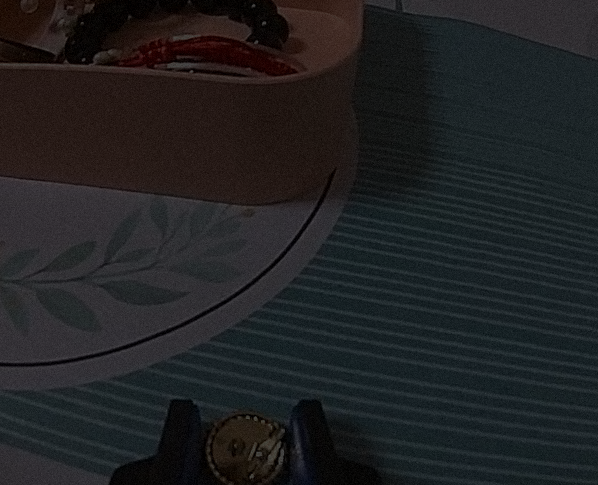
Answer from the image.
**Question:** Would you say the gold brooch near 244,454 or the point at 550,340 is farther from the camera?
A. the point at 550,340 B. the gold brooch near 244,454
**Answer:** A.

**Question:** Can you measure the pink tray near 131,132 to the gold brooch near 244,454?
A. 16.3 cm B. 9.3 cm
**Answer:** B.

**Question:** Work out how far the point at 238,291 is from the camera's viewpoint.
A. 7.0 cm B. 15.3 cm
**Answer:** B.

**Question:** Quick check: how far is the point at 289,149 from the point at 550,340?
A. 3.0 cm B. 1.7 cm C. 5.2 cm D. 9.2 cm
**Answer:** D.

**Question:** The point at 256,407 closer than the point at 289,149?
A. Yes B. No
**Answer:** A.

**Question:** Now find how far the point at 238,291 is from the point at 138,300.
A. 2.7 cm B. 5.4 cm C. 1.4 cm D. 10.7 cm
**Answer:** A.

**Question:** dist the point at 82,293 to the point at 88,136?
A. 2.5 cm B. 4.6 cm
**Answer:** B.

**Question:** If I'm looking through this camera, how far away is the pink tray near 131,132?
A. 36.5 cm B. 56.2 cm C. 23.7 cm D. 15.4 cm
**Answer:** D.

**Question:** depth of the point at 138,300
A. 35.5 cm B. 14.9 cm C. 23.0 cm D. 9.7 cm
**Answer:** B.

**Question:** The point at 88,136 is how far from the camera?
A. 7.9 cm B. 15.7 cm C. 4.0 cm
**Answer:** B.

